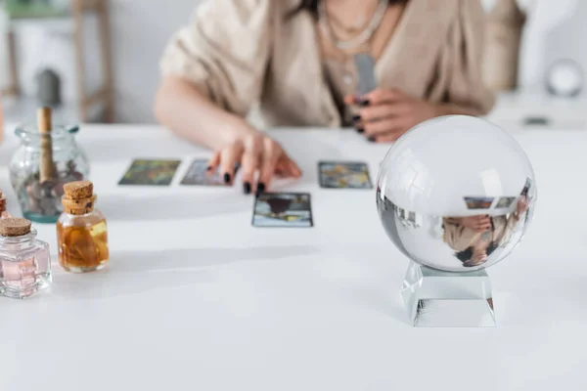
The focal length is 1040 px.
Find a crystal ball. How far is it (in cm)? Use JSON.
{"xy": [455, 194], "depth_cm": 76.4}
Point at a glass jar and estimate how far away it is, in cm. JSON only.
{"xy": [29, 173], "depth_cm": 94.9}
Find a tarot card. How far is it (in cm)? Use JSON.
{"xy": [151, 172], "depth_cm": 111.9}
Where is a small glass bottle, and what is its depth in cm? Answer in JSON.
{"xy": [81, 230], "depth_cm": 85.5}
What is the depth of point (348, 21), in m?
1.451
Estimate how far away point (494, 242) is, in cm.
78.0
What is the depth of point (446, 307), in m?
0.801
